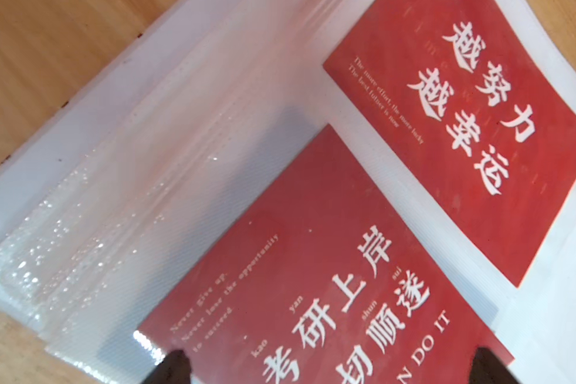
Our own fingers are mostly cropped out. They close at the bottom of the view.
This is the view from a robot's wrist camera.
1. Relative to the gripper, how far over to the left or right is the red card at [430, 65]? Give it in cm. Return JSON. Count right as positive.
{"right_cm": 5.1}
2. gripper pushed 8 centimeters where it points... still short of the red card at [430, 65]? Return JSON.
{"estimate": true}
